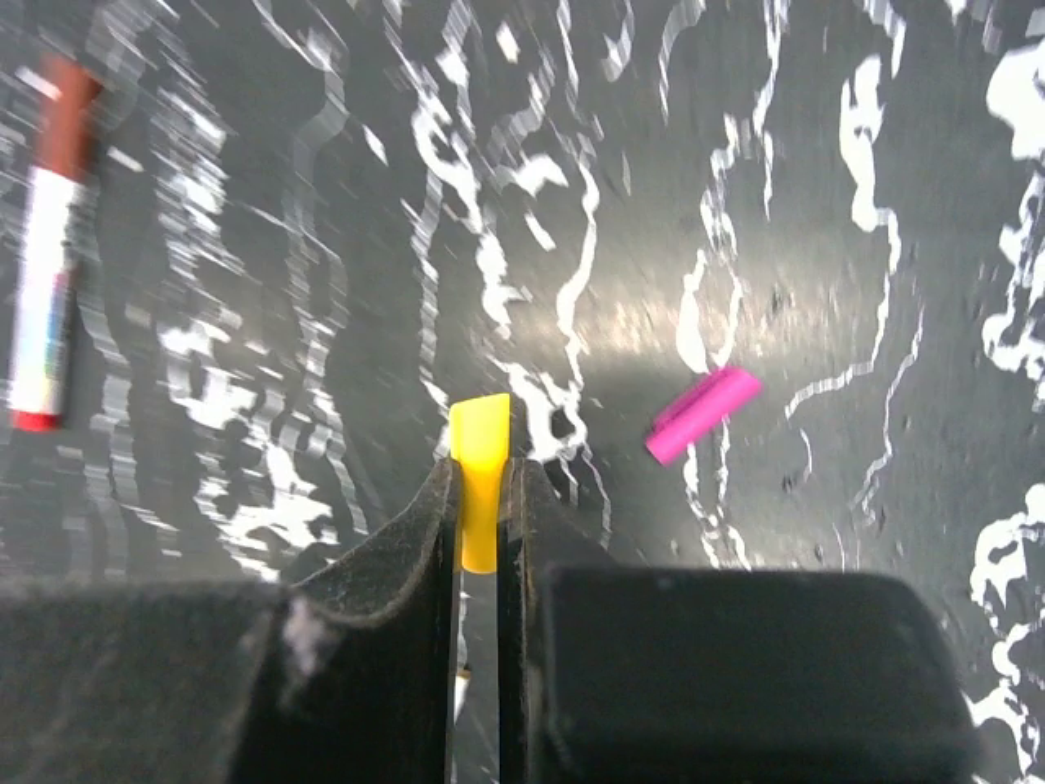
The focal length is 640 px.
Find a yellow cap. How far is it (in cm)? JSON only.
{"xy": [480, 433], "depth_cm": 14.1}
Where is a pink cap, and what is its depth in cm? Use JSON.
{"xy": [702, 414], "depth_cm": 21.4}
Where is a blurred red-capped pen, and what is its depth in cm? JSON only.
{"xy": [46, 245], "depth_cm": 24.8}
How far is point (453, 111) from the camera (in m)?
0.232
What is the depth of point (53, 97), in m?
0.255
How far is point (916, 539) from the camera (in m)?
0.215
